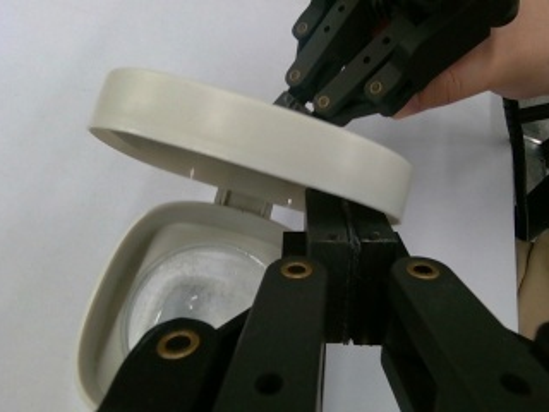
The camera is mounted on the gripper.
farther object (the container at pixel <114, 277> | the cream lid at pixel <251, 145>) = container
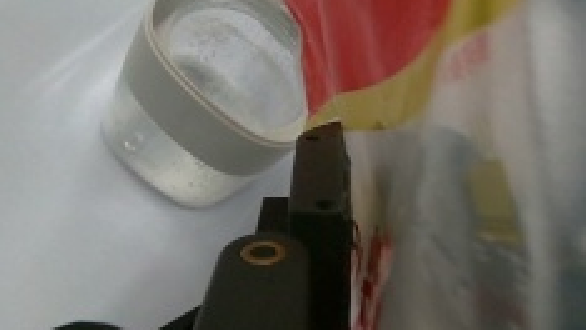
farther object (the jar at pixel <204, 98> | the surface at <274, 16>) = surface at <274, 16>
